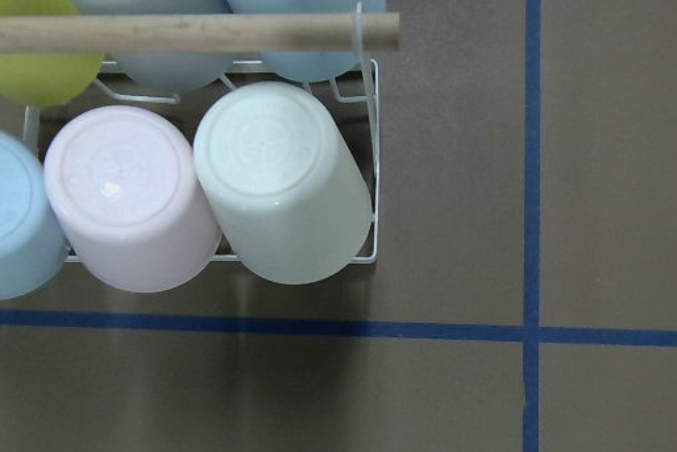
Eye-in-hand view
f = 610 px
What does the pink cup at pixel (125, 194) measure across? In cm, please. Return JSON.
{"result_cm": 5.2}
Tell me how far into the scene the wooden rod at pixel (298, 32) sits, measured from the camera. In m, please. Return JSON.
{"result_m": 0.224}
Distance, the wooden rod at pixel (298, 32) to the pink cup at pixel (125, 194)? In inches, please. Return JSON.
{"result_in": 3.5}
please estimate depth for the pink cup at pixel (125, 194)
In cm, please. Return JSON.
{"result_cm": 23.4}
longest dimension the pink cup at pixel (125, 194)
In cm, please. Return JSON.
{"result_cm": 8.6}
